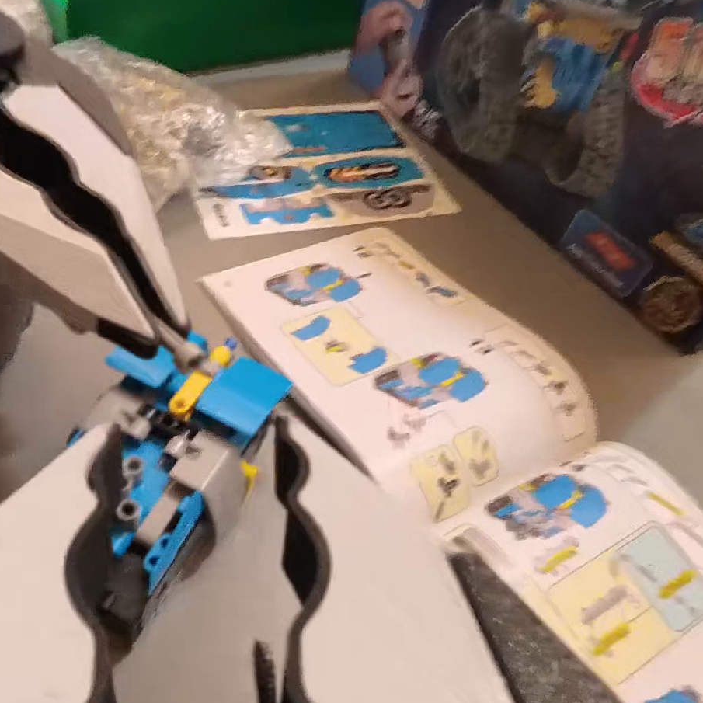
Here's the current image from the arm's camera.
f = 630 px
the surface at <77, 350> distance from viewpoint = 29.6 centimetres
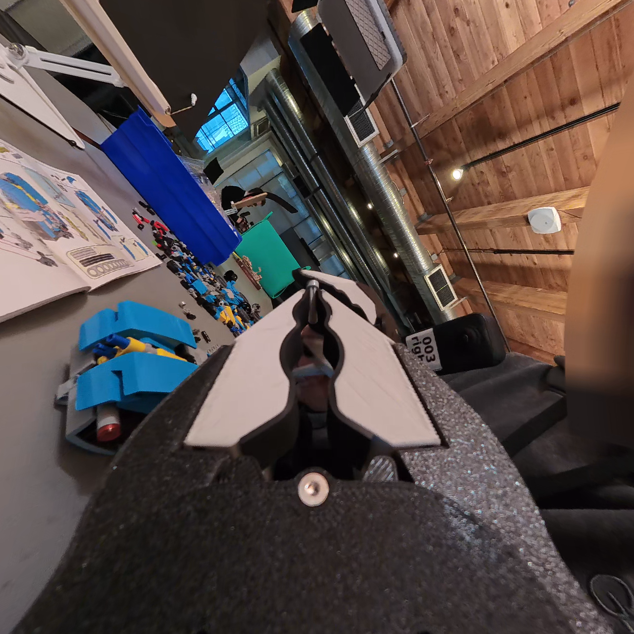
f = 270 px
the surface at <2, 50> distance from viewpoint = 34.3 centimetres
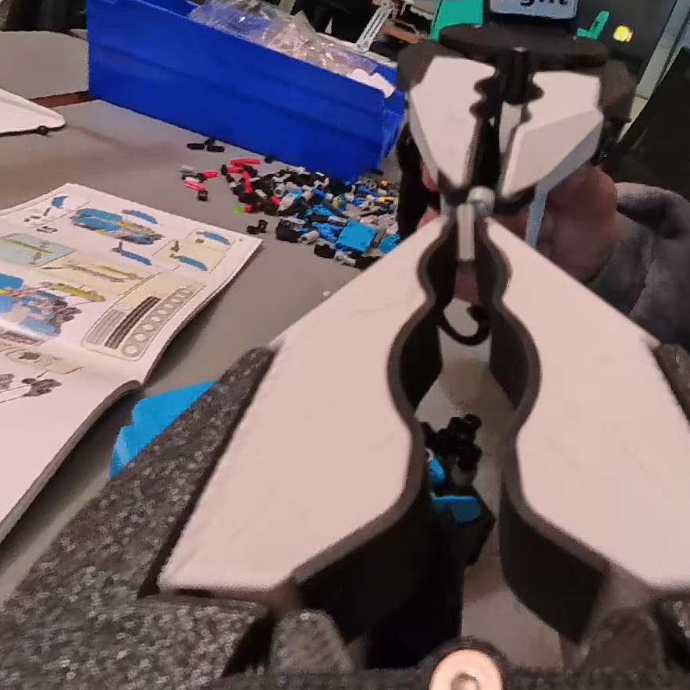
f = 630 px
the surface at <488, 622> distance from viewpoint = 23.4 centimetres
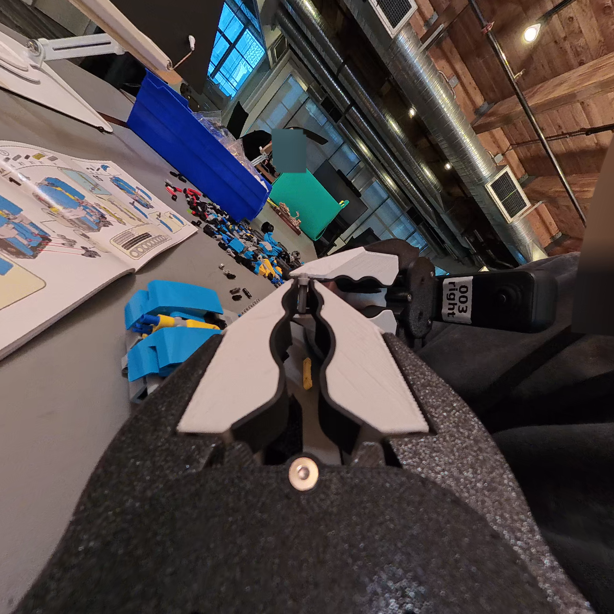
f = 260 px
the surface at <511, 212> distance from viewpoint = 356.3 centimetres
